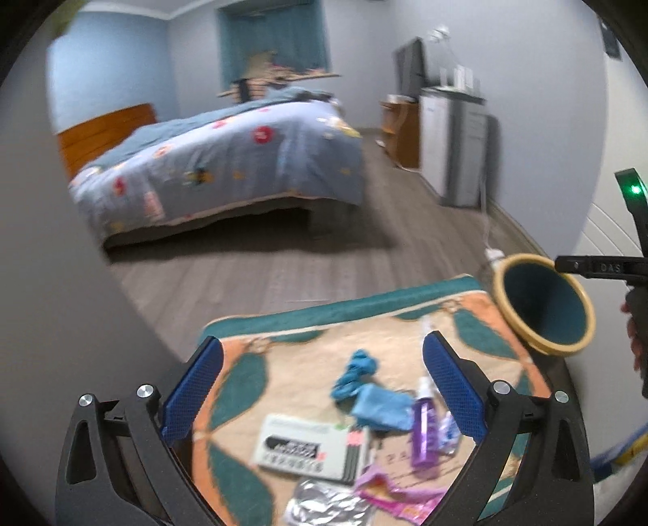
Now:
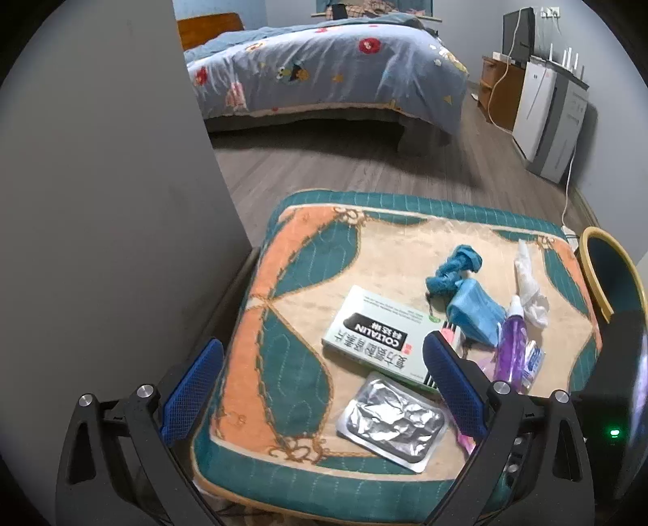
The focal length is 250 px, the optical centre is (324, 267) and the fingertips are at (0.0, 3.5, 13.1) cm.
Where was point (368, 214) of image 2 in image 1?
[272, 339]
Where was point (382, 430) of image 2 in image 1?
[320, 516]
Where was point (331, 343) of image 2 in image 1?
[260, 463]
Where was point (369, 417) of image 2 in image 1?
[306, 509]
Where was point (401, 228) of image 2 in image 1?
[304, 345]
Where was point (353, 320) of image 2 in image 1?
[272, 443]
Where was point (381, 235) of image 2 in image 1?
[286, 357]
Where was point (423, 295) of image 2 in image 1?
[332, 403]
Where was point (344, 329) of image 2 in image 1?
[267, 451]
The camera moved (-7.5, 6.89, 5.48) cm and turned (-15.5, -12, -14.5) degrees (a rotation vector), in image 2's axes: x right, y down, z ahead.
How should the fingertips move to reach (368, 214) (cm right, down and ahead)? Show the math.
Match in image 1: (272, 339)
Lens distortion: too large to triangulate
Estimated depth ≈ 33.8 cm
Right of the camera ≈ 6.1 cm
Down from the camera ≈ -7.3 cm
From the fingertips = (right, down, depth) - fingertips = (6.1, -7.3, 33.8) - (0.0, 3.5, 13.1) = (6.1, -10.8, 20.7) cm
Between the fingers? no
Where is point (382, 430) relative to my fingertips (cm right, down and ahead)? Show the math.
Match in image 1: (320, 516)
Lens distortion: too large to triangulate
Estimated depth ≈ 18.0 cm
Right of the camera ≈ 5.1 cm
Down from the camera ≈ 14.3 cm
From the fingertips = (right, down, depth) - fingertips = (5.1, 14.3, 18.0) - (0.0, 3.5, 13.1) = (5.1, 10.8, 4.9) cm
Between the fingers? no
